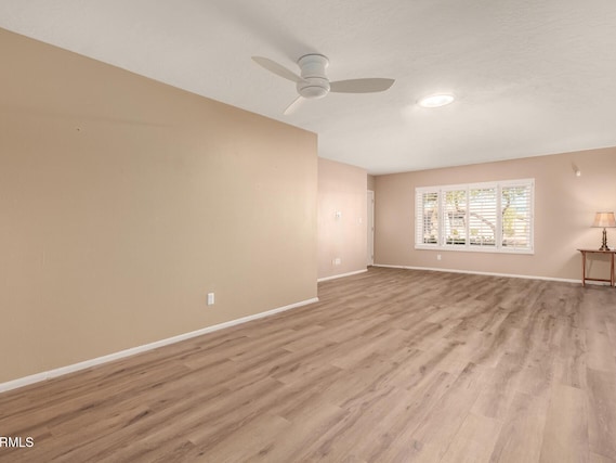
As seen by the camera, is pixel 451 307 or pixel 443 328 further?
pixel 451 307

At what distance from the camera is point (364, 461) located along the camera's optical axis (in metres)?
1.58

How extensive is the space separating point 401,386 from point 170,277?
235 centimetres

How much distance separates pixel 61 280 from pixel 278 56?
2.57 m

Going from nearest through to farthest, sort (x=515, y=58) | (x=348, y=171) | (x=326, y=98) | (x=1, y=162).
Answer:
(x=1, y=162) → (x=515, y=58) → (x=326, y=98) → (x=348, y=171)

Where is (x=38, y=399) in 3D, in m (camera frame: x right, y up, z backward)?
(-1.86, -1.16, -2.16)

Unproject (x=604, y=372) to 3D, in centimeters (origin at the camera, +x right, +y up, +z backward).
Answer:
(235, -111, -255)

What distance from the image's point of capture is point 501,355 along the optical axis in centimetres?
290

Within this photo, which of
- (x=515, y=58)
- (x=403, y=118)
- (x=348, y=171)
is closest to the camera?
(x=515, y=58)

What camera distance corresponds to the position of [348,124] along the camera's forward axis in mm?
4533

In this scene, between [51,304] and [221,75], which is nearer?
[51,304]

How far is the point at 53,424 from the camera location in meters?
1.88

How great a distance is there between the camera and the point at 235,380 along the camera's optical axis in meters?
2.44

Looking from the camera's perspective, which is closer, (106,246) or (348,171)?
(106,246)

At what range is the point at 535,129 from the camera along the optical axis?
483cm

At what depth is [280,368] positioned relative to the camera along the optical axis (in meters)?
2.65

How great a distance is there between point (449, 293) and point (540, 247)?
282 cm

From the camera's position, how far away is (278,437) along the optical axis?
177cm

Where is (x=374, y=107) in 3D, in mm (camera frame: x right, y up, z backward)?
(802, 1508, -3893)

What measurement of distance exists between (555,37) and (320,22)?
1.79 m

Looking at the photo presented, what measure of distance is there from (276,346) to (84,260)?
73.4 inches

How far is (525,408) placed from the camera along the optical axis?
6.75 feet

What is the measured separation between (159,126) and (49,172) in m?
1.04
